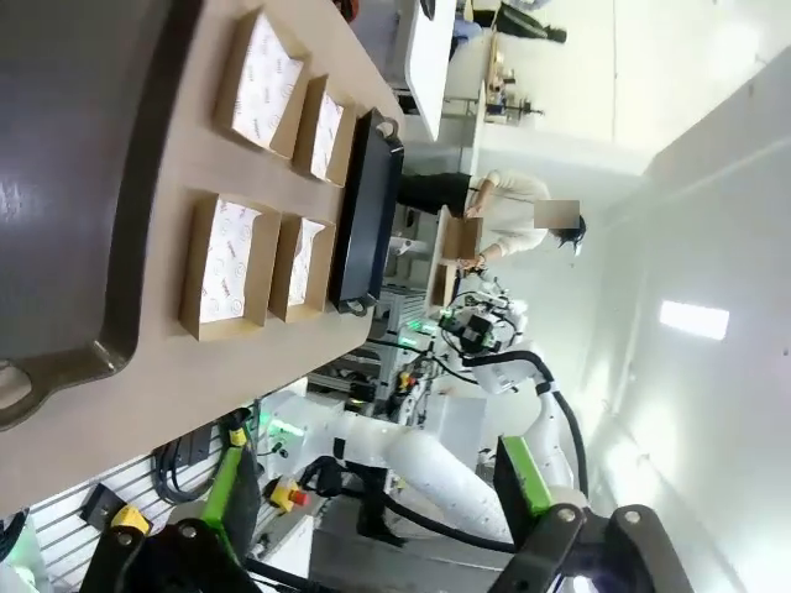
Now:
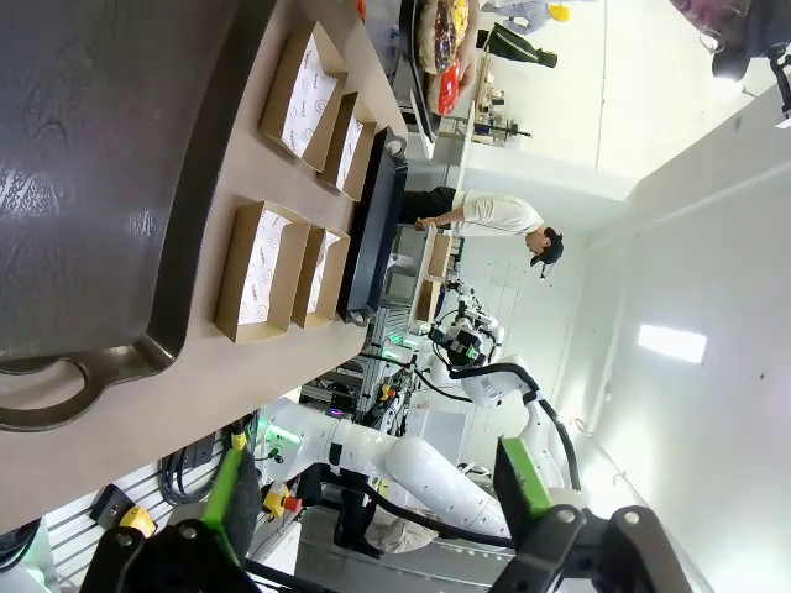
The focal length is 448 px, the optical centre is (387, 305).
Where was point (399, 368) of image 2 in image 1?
[417, 355]
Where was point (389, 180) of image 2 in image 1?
[385, 164]
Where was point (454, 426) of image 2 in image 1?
[474, 413]
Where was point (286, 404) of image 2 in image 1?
[288, 398]
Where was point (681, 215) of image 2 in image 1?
[699, 188]
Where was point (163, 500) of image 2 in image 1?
[159, 499]
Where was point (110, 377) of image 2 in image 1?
[57, 381]
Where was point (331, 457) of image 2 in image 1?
[336, 451]
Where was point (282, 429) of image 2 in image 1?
[285, 423]
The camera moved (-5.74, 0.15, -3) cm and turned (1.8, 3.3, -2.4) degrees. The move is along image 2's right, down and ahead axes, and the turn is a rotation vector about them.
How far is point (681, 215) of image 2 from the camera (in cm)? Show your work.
Same point in image 1: (699, 188)
Lens distortion: too large to triangulate
Depth by eye ≈ 283.3 cm
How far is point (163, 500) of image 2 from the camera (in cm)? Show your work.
Same point in image 1: (159, 499)
Lens distortion: too large to triangulate
Depth by eye ≈ 61.0 cm
